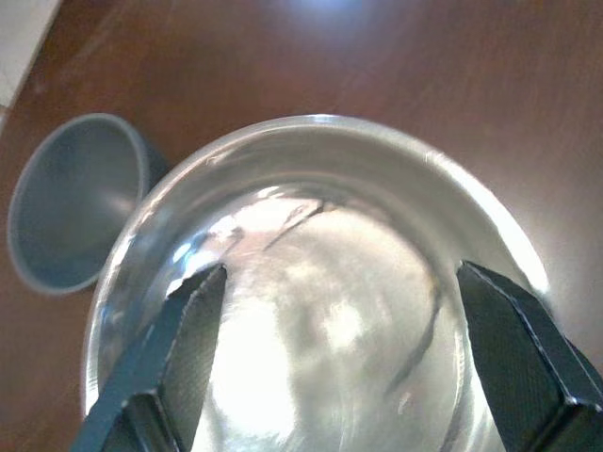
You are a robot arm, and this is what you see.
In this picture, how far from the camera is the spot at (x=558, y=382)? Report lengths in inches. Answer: 2.5 in
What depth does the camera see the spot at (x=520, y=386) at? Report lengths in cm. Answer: 7.5 cm
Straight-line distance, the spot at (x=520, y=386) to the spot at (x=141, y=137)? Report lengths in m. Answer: 0.181 m
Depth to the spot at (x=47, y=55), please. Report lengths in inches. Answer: 13.5 in
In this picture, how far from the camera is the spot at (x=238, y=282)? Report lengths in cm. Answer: 16.4 cm
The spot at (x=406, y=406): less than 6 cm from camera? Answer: no
